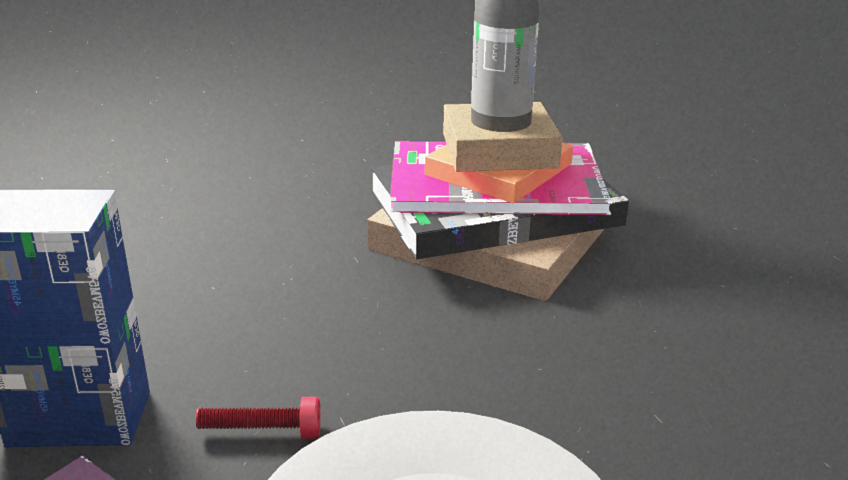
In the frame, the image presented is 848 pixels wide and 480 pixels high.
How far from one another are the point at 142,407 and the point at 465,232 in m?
0.318

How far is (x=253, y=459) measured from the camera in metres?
0.645

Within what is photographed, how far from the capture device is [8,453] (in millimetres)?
648

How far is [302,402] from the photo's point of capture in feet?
2.143

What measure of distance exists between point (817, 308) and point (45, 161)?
874 mm

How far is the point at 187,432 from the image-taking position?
0.669 m

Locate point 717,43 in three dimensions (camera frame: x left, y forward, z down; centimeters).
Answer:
(-50.1, 153.7, -33.5)

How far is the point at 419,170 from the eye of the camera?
89.8 cm

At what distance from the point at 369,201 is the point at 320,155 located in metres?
0.142

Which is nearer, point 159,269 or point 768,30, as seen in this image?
point 159,269

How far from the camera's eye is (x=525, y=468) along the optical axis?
0.624 meters

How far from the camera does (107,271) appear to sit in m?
0.605

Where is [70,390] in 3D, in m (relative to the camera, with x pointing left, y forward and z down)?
(0.247, 0.629, 0.105)

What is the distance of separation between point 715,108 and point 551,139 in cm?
52.6

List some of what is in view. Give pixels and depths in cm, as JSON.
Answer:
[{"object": "bolt", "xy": [265, 418], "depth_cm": 65.5}]

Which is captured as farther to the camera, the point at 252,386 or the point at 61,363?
the point at 252,386

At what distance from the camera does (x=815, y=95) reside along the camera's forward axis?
4.319ft

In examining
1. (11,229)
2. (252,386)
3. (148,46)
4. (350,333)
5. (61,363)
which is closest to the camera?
(11,229)
